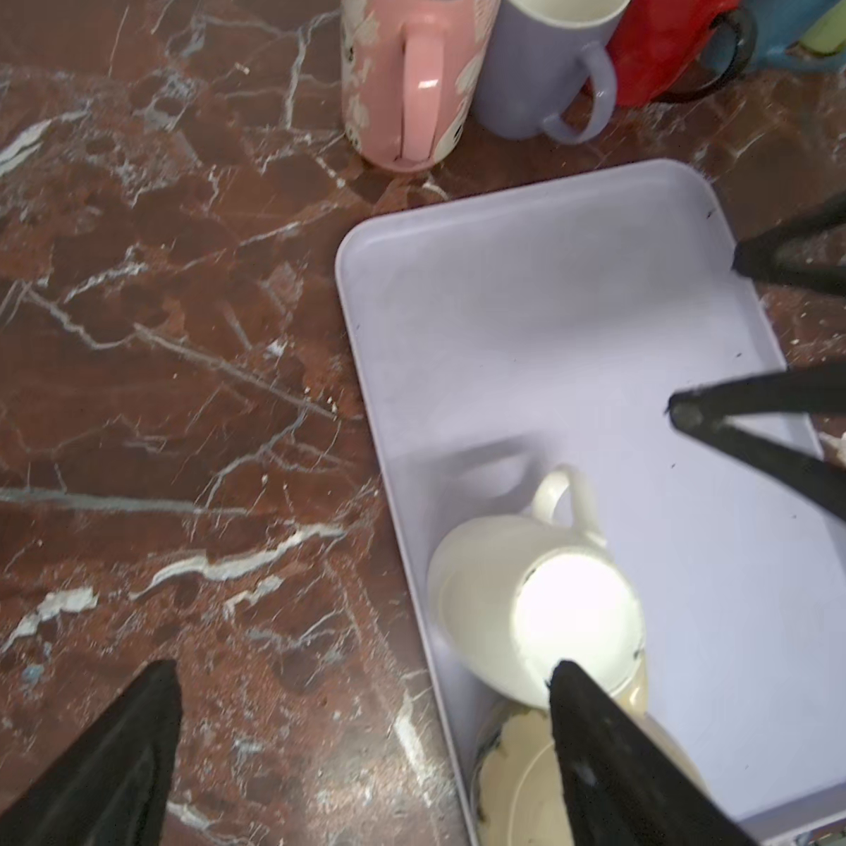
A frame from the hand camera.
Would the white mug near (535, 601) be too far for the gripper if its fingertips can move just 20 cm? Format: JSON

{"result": false}

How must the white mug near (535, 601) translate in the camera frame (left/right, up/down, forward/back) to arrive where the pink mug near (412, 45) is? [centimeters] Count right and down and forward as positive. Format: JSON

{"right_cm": -4.3, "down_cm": -22.9, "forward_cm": 4.3}

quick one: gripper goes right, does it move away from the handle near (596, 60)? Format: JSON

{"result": false}

